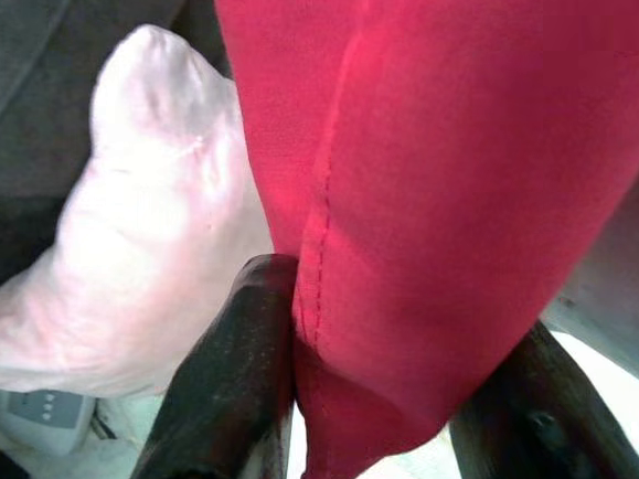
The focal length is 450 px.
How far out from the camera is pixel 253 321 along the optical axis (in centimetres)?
6.4

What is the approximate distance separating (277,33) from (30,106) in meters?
0.358

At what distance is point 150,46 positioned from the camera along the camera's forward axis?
0.398m

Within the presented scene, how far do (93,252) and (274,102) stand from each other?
40.9cm

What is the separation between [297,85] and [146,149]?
1.221 feet

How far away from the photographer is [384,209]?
5.4 cm

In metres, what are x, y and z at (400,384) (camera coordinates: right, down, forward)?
(0.011, 0.021, 0.063)

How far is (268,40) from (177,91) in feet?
1.248

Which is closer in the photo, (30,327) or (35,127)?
(35,127)

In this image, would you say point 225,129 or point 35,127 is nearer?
point 35,127

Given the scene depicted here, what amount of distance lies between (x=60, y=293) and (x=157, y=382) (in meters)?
0.145

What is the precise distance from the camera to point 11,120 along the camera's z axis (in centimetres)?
34.4

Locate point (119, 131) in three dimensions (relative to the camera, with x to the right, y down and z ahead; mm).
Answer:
(-175, -94, 398)

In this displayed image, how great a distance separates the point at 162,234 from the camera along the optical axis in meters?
0.432

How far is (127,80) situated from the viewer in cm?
39.0

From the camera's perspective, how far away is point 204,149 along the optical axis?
0.440 meters

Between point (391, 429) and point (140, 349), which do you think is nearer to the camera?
point (391, 429)

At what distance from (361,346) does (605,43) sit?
0.156 feet

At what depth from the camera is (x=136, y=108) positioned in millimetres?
397

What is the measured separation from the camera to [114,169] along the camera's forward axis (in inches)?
16.14

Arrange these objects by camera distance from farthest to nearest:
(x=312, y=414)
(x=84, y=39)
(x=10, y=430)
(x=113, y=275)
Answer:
(x=10, y=430) > (x=113, y=275) > (x=84, y=39) > (x=312, y=414)

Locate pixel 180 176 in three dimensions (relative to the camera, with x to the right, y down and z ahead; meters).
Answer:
(-0.131, -0.060, 0.427)

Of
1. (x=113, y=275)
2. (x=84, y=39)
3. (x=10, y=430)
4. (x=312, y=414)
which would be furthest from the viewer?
(x=10, y=430)
